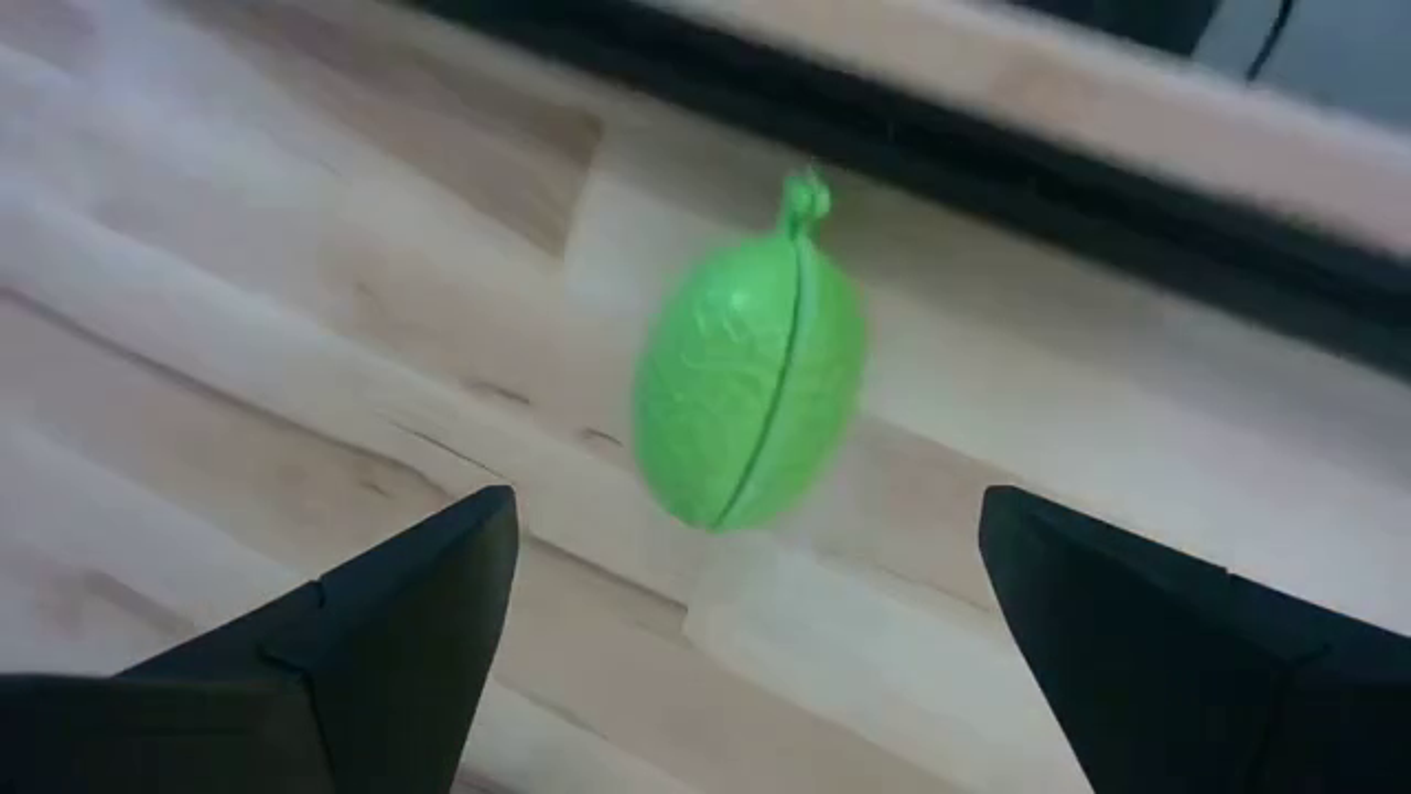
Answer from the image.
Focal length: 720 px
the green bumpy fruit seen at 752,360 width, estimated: 4.6 centimeters
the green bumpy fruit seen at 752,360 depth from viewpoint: 14.6 centimeters
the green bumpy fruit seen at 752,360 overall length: 6.5 centimeters
